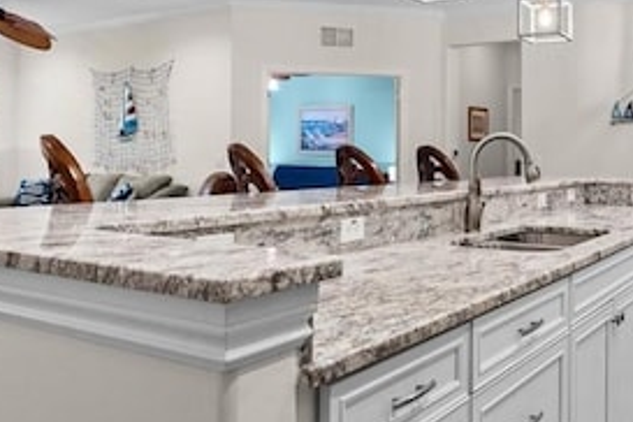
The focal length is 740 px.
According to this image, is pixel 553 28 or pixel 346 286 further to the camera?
pixel 553 28

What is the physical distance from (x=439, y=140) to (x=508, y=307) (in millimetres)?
6155

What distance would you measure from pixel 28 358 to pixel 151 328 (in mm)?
316

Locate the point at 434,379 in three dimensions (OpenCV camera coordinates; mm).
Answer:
(222, 309, 1368)

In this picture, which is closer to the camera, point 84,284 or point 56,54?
point 84,284

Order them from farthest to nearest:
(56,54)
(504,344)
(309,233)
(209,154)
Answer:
(56,54) → (209,154) → (309,233) → (504,344)

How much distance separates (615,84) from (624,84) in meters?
0.08

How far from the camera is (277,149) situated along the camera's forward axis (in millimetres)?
11044

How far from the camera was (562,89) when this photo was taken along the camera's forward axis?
6824 mm

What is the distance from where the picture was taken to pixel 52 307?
1148 mm

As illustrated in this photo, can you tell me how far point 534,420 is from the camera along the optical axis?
178 centimetres

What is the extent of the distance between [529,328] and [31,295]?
1091 millimetres

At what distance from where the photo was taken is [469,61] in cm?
956

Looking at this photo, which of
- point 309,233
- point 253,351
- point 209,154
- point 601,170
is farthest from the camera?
point 209,154

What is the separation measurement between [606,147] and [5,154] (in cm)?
737

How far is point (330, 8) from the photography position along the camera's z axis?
739cm

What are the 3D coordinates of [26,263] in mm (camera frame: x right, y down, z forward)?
(-405, 72, 1145)

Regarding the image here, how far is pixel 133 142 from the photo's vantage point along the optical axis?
28.7ft

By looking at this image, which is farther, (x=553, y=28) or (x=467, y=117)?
(x=467, y=117)

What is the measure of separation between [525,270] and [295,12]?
6.02 metres

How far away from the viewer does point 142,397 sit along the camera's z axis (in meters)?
1.02

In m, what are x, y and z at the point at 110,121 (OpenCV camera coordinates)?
(-2.30, -1.04, 8.96)

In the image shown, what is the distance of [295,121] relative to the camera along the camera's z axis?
10.8 meters
